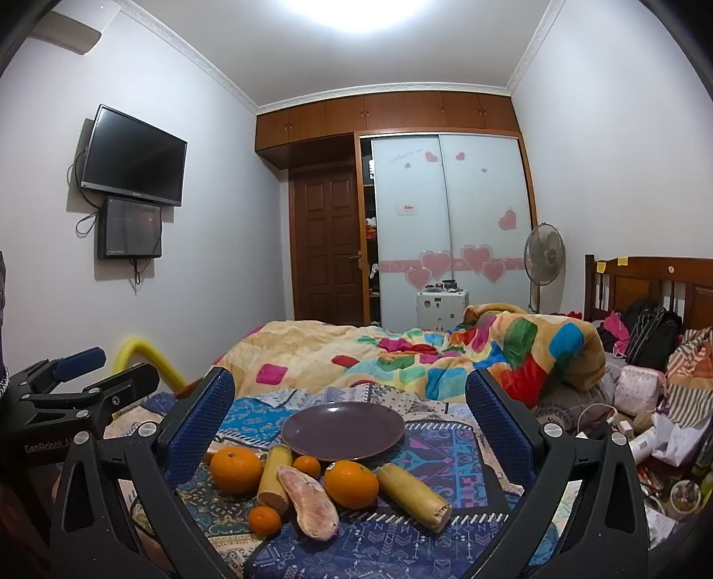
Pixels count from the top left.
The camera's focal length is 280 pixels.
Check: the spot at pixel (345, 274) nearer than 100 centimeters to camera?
no
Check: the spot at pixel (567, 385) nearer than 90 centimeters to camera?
yes
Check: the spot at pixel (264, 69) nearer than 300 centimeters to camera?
yes
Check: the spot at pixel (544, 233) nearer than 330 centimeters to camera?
yes
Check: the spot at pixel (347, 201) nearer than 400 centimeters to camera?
yes
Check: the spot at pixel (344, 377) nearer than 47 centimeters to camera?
no
